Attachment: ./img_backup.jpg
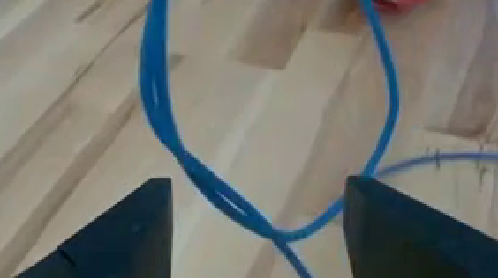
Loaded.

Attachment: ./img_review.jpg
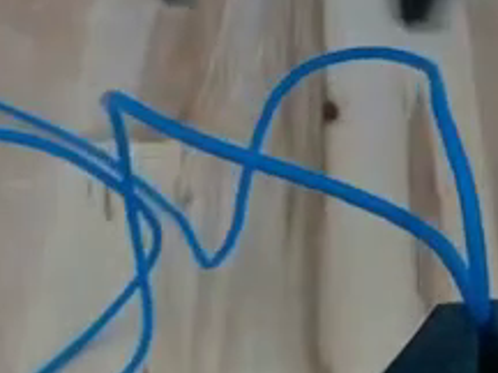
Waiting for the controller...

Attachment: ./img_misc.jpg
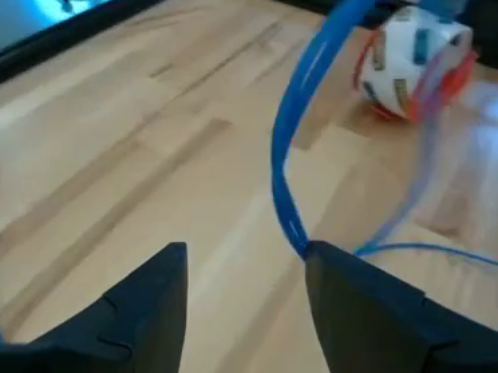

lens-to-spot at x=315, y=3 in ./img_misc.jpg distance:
58 cm
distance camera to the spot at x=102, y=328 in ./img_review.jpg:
21 cm
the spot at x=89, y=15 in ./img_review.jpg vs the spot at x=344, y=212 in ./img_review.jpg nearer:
the spot at x=344, y=212 in ./img_review.jpg
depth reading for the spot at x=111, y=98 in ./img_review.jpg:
25 cm
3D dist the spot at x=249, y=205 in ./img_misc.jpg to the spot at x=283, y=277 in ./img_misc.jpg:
6 cm
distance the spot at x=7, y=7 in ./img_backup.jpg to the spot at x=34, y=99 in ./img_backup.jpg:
13 cm
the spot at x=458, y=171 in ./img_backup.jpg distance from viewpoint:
31 cm
